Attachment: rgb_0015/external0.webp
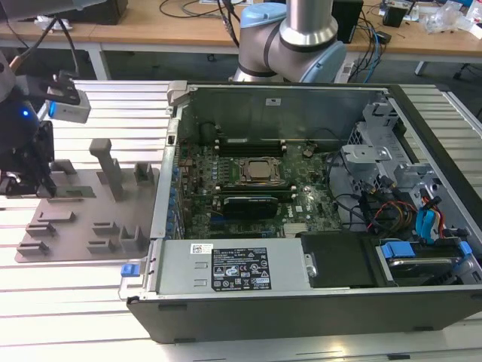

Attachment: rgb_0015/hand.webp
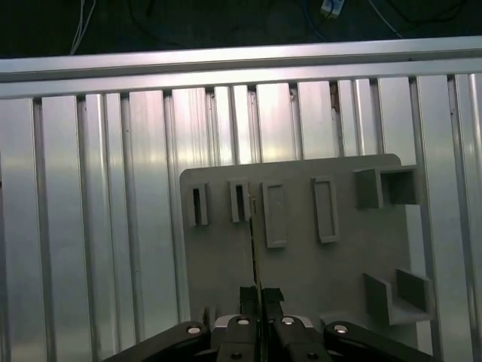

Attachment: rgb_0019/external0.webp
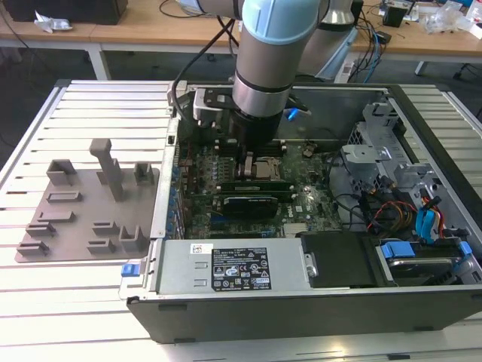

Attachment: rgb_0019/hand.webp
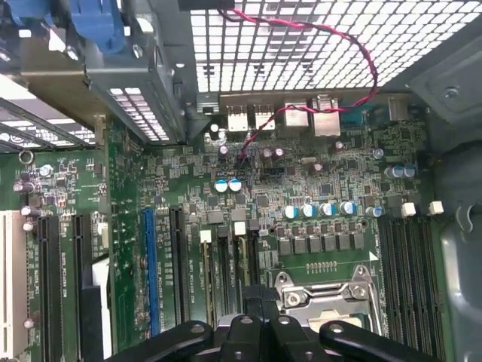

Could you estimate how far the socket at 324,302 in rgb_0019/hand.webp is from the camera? 19.8 centimetres
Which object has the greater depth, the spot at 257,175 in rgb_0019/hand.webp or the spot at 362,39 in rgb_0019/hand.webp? the spot at 257,175 in rgb_0019/hand.webp
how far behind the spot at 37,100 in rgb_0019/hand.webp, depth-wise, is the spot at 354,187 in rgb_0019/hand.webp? 9.3 centimetres
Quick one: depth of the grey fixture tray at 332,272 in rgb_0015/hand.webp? 27.1 centimetres
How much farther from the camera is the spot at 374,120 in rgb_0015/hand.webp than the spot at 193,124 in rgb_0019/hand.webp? 8.8 centimetres
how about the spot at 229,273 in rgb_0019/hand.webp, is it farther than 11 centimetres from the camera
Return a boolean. true
